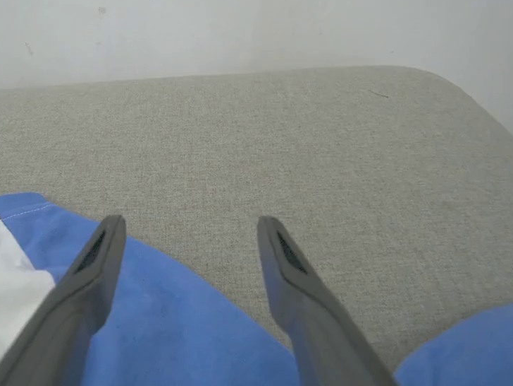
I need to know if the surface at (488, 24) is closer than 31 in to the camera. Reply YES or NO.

YES

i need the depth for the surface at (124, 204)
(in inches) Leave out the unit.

9.9

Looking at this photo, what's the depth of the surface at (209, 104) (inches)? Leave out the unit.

14.4

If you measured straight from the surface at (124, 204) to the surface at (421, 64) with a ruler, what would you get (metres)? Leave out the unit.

0.554

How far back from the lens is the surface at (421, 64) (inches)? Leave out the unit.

24.2

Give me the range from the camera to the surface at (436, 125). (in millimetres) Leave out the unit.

368

